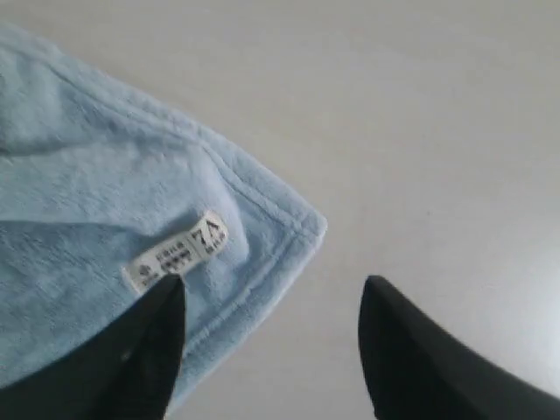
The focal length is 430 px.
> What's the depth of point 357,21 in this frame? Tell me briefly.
Around 32.2 cm.
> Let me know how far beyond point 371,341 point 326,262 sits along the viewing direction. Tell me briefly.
My estimate is 16.4 cm.
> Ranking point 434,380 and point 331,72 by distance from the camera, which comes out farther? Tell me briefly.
That would be point 331,72.
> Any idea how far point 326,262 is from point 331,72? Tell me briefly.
roughly 13.1 cm
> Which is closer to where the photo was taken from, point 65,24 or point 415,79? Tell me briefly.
Point 65,24, I think.
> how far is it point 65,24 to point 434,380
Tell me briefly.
It comes to 24.4 cm.
